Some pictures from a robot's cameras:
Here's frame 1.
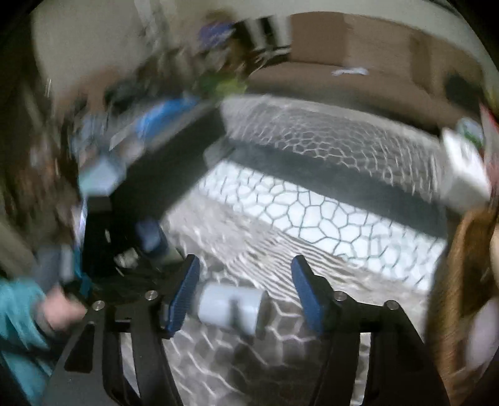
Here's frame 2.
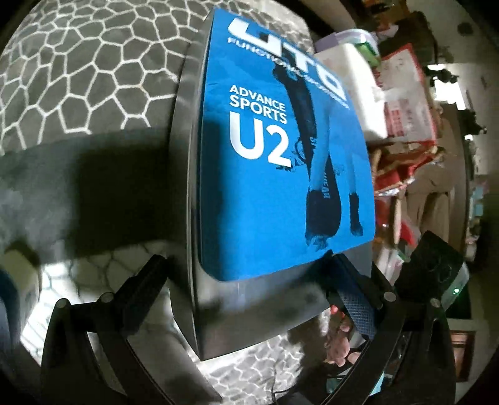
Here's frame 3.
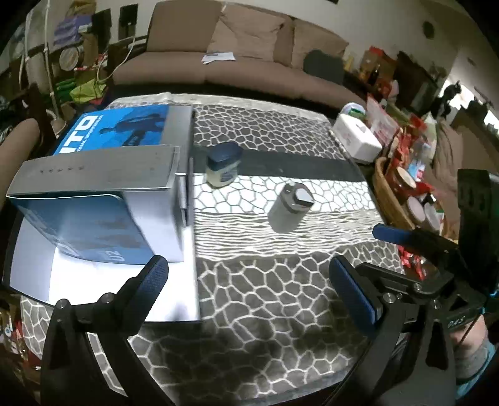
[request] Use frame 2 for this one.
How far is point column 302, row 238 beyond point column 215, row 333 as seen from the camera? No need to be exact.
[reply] Depth difference is 1 inch.
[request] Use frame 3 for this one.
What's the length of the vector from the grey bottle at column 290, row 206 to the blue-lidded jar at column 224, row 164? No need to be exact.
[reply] Around 5 inches, point to point.
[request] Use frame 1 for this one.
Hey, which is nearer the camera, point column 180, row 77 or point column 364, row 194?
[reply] Point column 364, row 194 is closer to the camera.
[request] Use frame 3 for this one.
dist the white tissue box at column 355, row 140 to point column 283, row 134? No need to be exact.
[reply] The distance is about 9 inches.
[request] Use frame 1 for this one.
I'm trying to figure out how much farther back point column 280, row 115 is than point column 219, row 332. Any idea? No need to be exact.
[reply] Roughly 13 inches.
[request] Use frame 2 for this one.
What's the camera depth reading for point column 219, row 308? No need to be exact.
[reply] Roughly 3 inches from the viewpoint.
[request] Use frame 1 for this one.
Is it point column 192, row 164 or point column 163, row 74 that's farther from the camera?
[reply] I'd go with point column 163, row 74.
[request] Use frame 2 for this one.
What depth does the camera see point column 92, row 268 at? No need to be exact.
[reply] Estimated at 5 inches.
